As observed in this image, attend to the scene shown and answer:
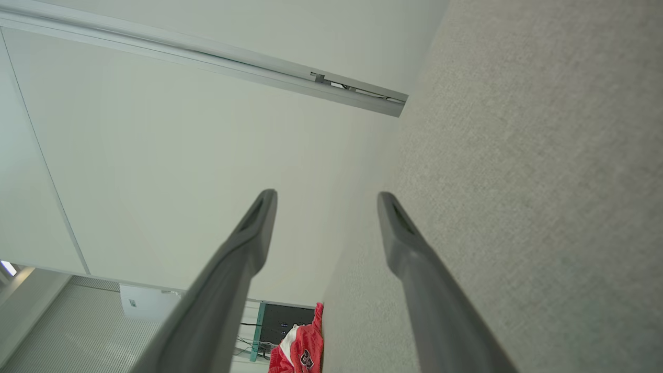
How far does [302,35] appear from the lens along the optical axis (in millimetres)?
558

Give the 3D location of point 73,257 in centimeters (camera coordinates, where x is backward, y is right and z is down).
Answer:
(-100.8, -106.4, 29.5)

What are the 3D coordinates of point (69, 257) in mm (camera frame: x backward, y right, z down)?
(-1008, -1087, 293)

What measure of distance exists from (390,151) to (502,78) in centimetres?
20.9

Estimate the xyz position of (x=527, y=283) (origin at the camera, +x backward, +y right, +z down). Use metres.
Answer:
(-0.136, 0.106, 0.053)

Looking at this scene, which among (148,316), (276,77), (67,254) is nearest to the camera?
(276,77)

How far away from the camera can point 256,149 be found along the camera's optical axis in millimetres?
728

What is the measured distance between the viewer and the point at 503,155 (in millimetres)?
167

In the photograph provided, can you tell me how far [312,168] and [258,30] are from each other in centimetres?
37.2

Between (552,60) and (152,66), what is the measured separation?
75.1cm

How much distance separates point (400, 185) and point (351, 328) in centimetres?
22.0

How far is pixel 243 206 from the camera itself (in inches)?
33.42

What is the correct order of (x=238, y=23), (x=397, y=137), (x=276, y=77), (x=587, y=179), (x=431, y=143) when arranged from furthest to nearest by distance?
(x=276, y=77)
(x=238, y=23)
(x=397, y=137)
(x=431, y=143)
(x=587, y=179)

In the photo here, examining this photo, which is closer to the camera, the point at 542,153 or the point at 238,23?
the point at 542,153

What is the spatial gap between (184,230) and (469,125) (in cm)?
97.6

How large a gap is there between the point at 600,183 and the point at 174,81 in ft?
2.50

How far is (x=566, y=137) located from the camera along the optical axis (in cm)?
12.9

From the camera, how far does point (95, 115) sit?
66.6 cm

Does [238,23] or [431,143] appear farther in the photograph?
[238,23]

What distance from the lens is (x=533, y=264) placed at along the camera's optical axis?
0.14 meters

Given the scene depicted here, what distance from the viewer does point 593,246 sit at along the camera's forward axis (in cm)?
11.0

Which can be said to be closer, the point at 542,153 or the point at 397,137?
the point at 542,153

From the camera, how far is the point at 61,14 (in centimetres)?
52.2
